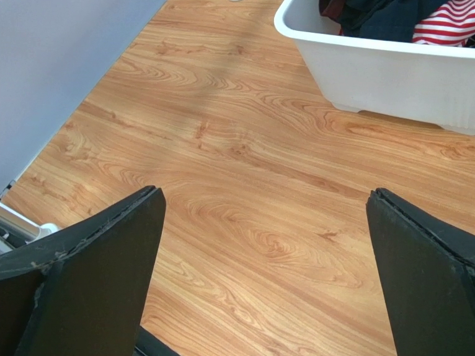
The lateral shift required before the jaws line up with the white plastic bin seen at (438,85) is 7 in to the right.
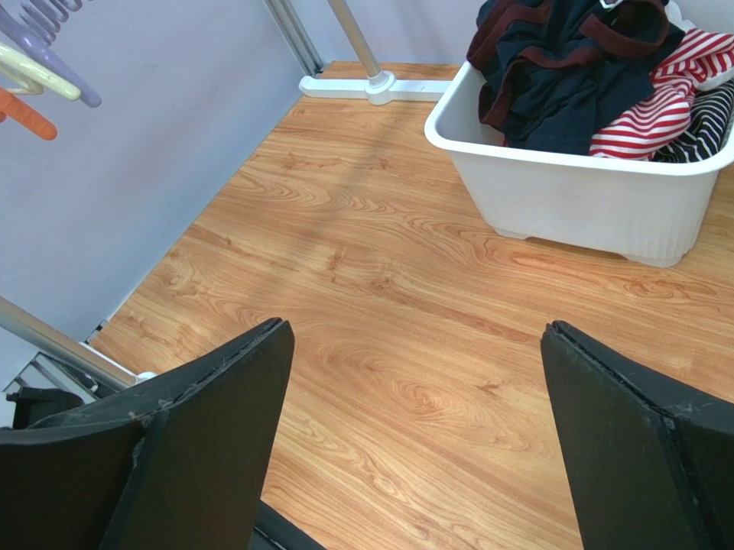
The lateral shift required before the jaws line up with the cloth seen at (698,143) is 10 in to the right.
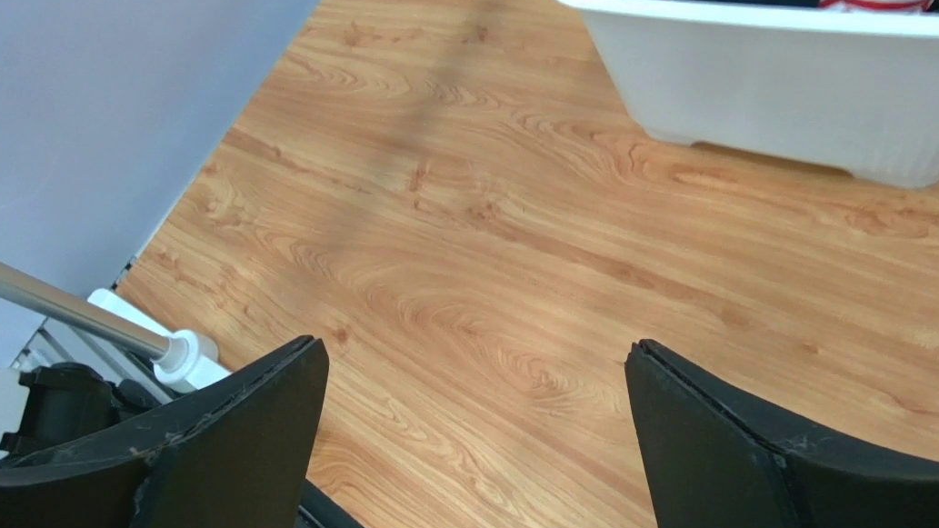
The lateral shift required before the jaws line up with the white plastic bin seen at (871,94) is 8 in to the right.
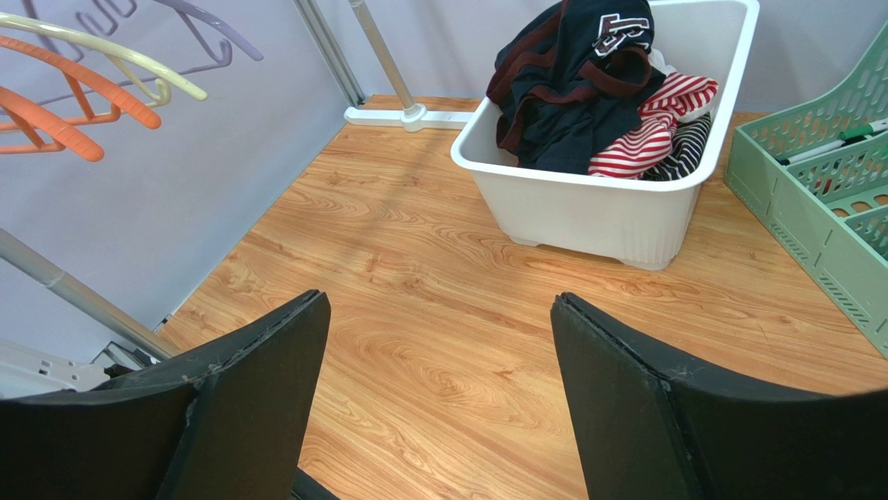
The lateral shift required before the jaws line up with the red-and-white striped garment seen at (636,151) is 8 in to the right.
